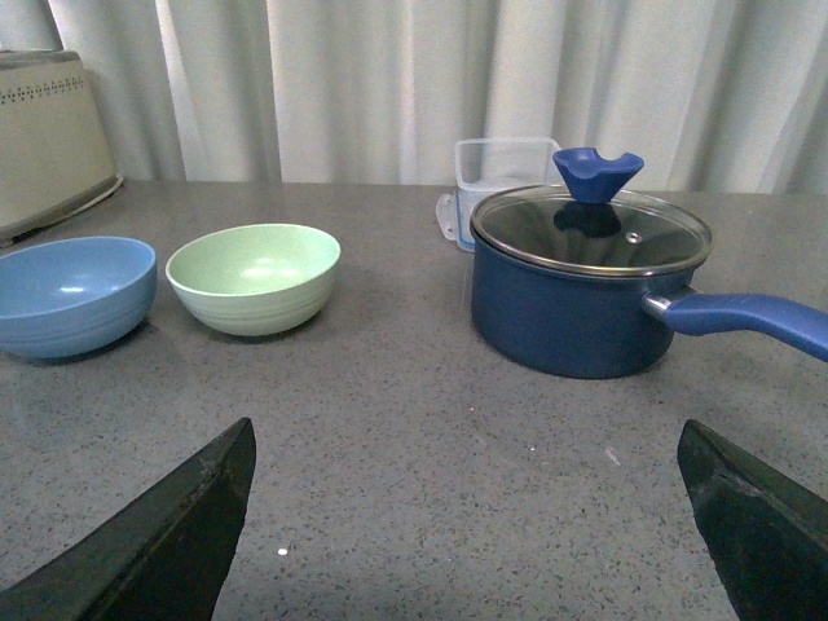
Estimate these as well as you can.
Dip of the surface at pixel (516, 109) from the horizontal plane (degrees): 87 deg
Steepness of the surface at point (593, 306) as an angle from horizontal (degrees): 84 deg
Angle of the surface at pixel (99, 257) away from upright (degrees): 16 deg
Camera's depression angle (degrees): 30 deg
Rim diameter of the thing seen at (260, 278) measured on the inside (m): 0.12 m
